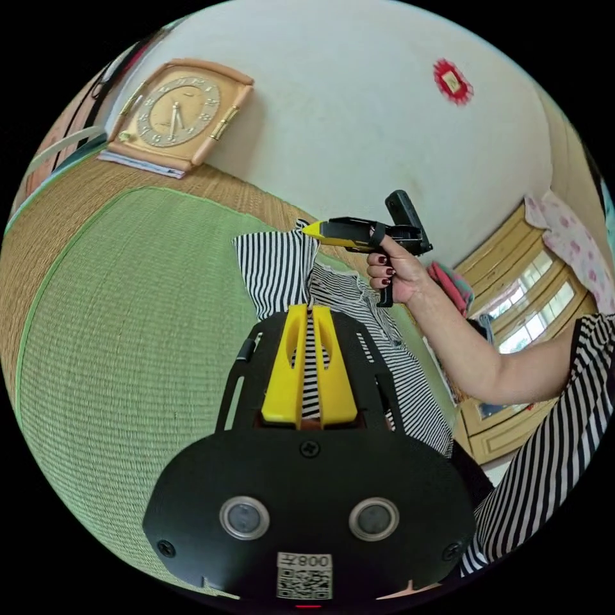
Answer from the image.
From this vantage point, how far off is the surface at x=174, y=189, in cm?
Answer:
Depth: 24.3 cm.
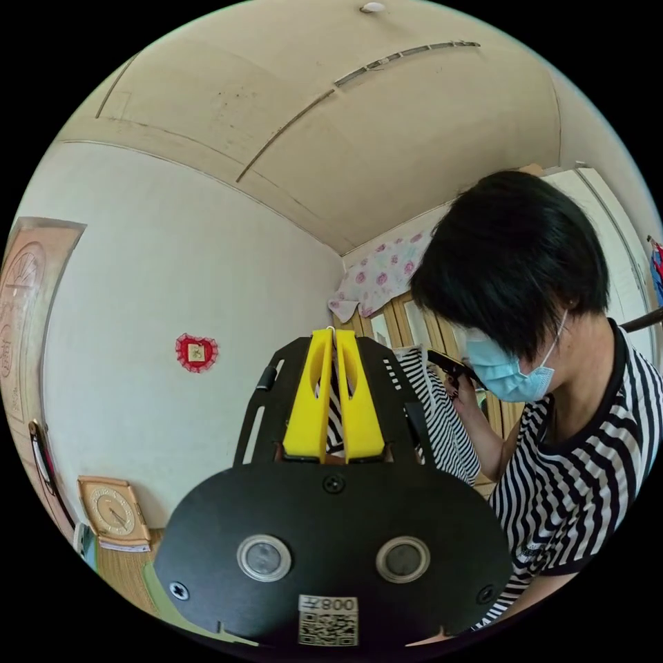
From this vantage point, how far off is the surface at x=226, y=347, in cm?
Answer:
Depth: 104.4 cm.
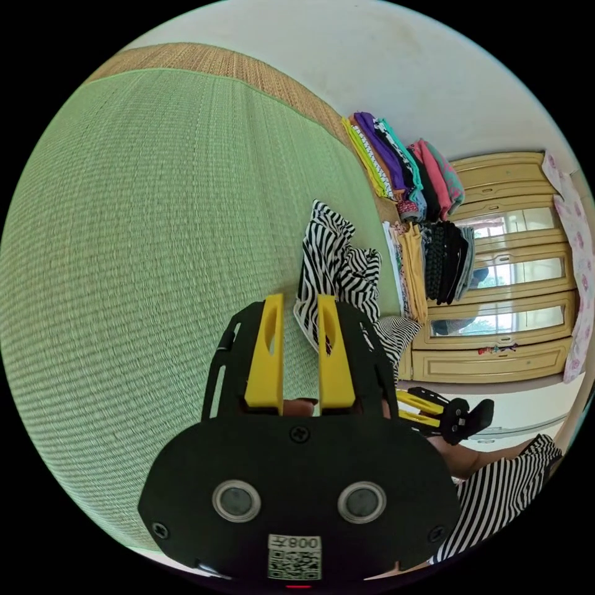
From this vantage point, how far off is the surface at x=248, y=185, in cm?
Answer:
Depth: 14.8 cm.
